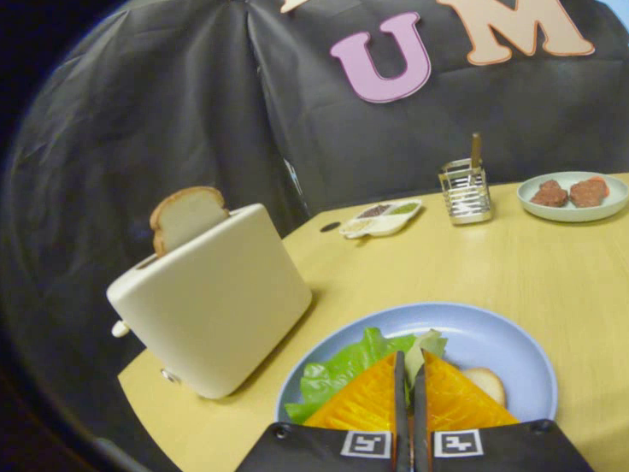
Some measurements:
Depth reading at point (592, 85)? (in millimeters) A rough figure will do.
Approximately 342 millimetres
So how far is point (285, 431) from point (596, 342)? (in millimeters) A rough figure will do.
Approximately 244 millimetres
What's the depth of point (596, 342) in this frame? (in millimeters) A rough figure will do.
Approximately 123 millimetres
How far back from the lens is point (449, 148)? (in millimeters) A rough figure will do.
Approximately 720 millimetres
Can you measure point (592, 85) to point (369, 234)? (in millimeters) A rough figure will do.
Approximately 758 millimetres
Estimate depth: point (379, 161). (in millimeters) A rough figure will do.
Approximately 874 millimetres
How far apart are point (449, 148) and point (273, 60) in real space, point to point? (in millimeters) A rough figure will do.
Approximately 834 millimetres
